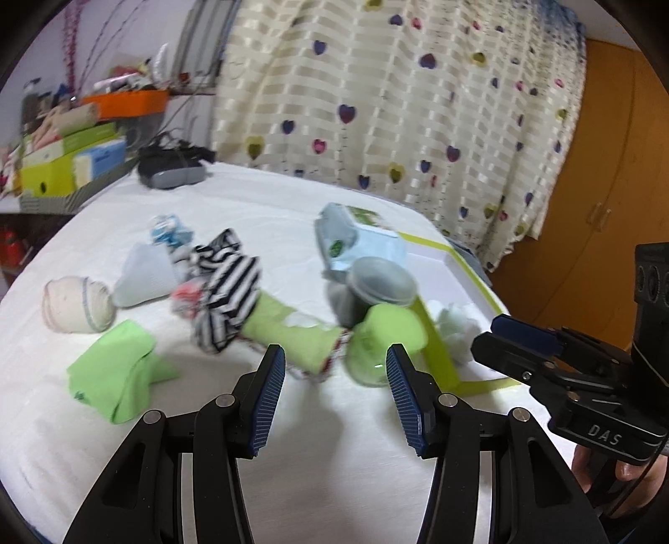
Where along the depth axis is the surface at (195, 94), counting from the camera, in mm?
Around 578 millimeters.
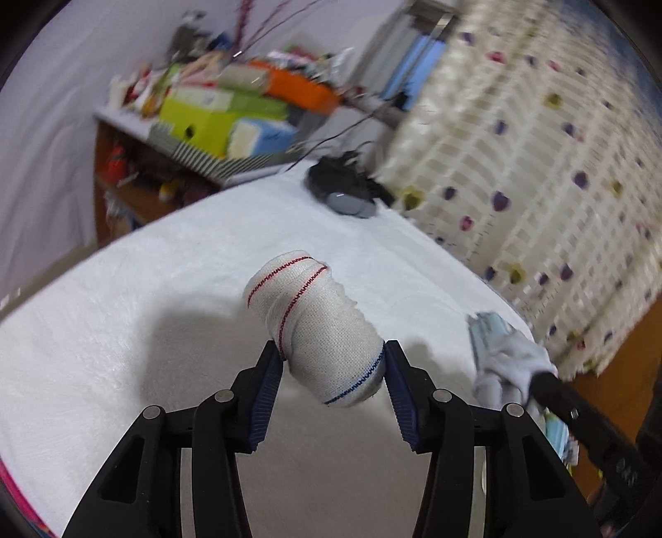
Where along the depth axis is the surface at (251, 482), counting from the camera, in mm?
Around 113 millimeters.
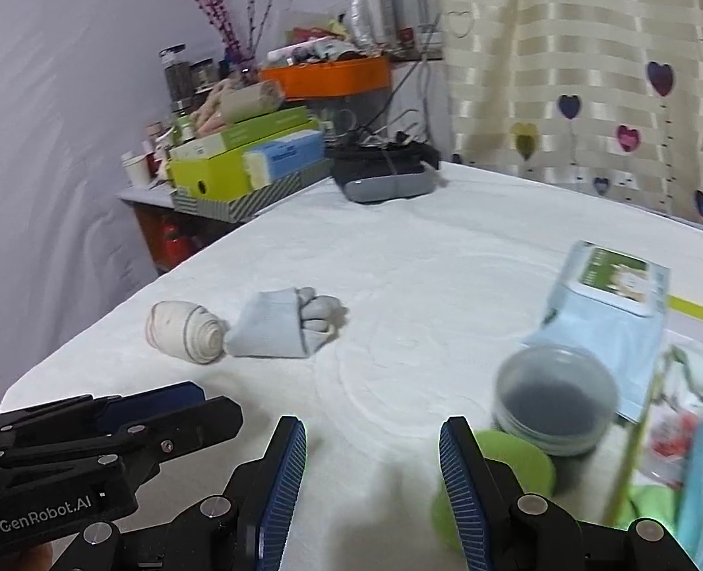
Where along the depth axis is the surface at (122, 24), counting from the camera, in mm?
Around 859 millimeters.
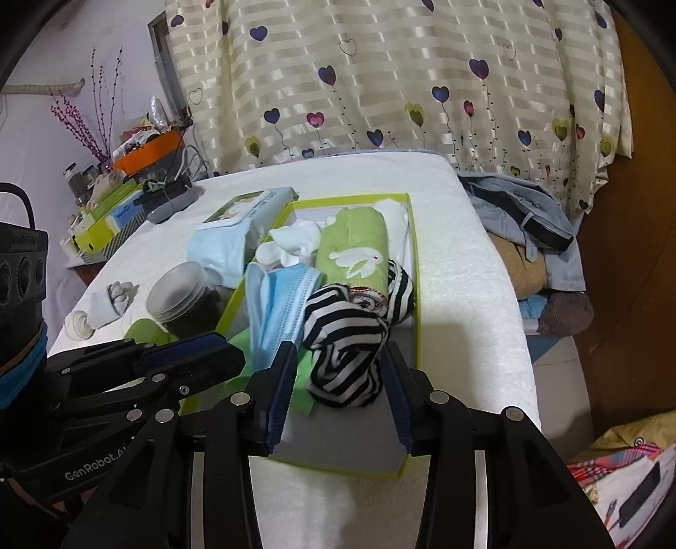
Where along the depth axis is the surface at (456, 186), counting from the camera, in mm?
Around 356 millimeters.
